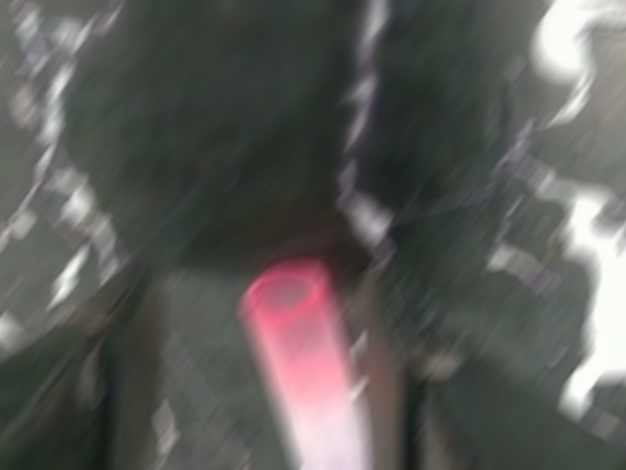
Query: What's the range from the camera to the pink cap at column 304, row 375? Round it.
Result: Approx. 6 inches
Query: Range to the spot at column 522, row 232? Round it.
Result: Approx. 6 inches
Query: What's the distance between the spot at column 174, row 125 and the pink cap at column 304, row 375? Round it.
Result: Approx. 2 inches
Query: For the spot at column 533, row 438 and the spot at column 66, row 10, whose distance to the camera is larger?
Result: The spot at column 66, row 10
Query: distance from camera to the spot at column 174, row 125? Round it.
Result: Approx. 6 inches
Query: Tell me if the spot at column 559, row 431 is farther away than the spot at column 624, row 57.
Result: No
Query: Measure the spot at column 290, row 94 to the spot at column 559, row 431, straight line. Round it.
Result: Approx. 3 inches
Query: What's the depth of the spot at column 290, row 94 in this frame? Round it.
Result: Approx. 5 inches
